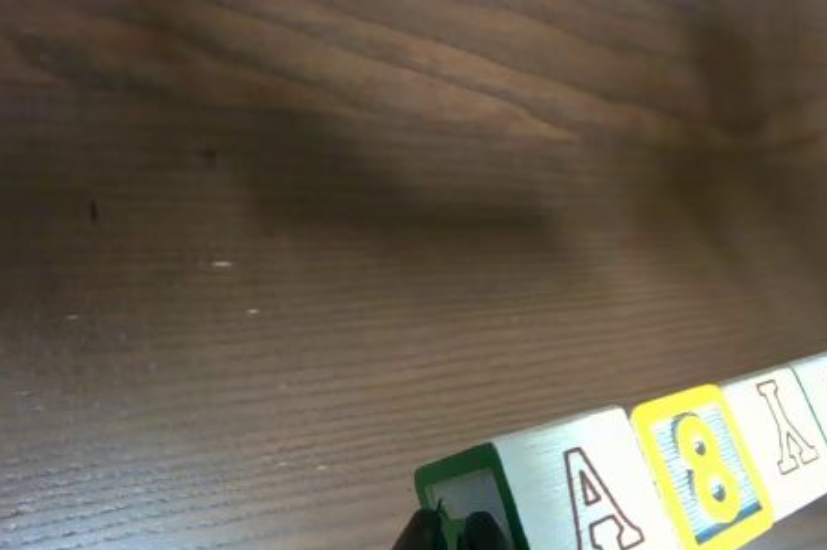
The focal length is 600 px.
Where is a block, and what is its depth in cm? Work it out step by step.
Position in the image: (800, 470)
Opposite edges: (757, 372), (811, 501)
Size in pixels = √((811 − 757)² + (501 − 372)²) = 140 px
Real size ≈ 2.8 cm
Depth = focal length × real size / size in pixels = 600 × 2.8 / 140 = 12.0 cm
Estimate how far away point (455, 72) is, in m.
0.24
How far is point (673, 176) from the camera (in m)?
0.31
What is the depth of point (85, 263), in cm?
17.1
